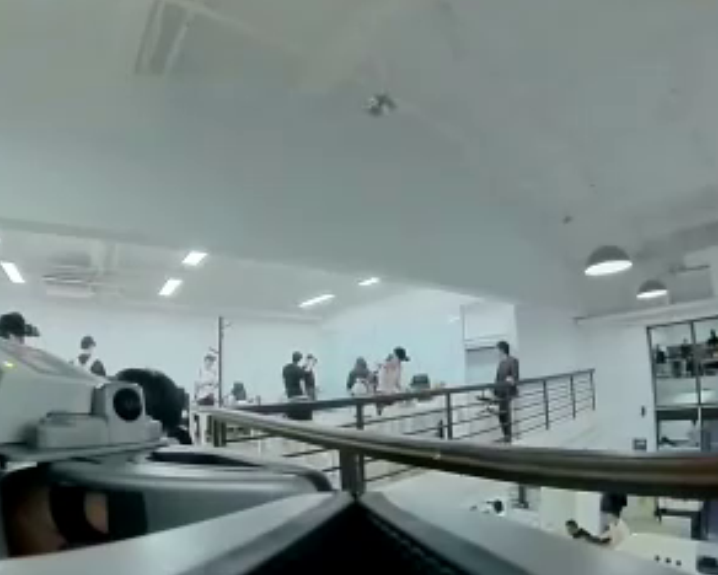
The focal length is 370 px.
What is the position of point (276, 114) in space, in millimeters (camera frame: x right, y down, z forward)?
(-690, -1465, 2929)

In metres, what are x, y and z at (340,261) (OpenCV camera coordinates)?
(-0.164, -0.231, 3.256)

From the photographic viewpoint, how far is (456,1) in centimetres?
213.9

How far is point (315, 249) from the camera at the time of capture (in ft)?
10.23

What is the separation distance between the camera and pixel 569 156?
12.018 ft

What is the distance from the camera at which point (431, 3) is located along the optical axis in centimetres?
216.2

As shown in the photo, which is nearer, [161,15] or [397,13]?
[161,15]

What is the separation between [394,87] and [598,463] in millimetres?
3061

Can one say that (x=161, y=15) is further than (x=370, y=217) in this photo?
No

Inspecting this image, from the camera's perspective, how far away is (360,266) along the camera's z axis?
336.2cm

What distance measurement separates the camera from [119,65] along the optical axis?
2.16m

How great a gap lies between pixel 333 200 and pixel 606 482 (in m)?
2.98

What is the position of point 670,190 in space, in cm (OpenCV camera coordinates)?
(419.6, -137.9, 405.1)

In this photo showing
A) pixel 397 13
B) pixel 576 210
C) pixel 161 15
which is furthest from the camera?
pixel 576 210

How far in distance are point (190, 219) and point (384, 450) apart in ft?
7.21

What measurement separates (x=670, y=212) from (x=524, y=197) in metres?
2.53

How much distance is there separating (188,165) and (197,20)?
1021 mm

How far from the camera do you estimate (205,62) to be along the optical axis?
2.45 m

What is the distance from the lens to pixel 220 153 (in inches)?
104.84

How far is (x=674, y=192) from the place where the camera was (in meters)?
4.08

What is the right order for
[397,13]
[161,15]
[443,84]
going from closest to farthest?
1. [161,15]
2. [397,13]
3. [443,84]

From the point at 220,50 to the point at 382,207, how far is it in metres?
1.95

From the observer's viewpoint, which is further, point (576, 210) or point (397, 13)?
point (576, 210)
